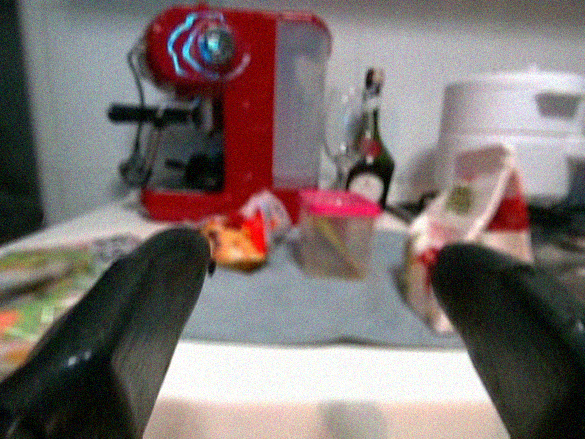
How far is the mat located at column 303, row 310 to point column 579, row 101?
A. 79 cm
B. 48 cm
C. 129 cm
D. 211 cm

B. 48 cm

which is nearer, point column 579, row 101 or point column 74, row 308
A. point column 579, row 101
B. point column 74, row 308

B. point column 74, row 308

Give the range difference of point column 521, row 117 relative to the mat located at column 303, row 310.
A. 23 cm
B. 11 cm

A. 23 cm

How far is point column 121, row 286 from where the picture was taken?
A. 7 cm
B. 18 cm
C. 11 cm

A. 7 cm

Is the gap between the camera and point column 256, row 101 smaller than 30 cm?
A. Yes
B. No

B. No

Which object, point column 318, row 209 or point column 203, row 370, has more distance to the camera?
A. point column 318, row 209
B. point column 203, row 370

A. point column 318, row 209

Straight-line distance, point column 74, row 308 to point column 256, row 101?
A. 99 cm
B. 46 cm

B. 46 cm

